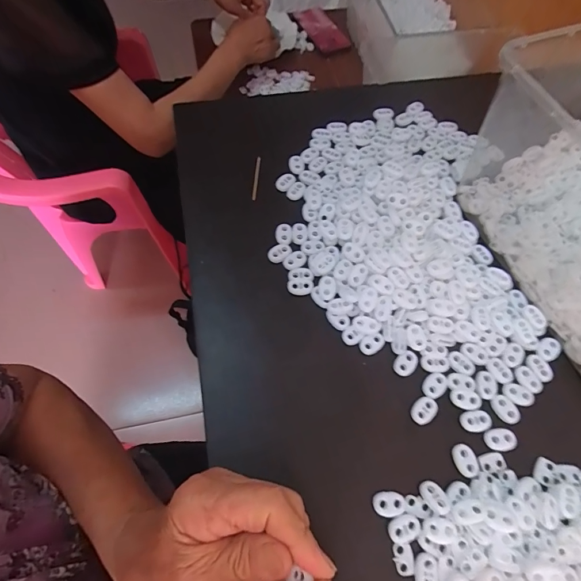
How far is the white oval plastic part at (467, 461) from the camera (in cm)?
27.8
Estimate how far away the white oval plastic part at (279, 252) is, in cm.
34.7
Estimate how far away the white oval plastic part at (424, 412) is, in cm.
29.2
